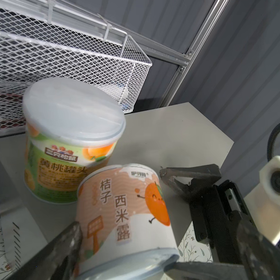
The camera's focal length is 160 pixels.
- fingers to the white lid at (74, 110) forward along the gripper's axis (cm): 5.6
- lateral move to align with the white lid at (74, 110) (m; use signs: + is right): -0.063
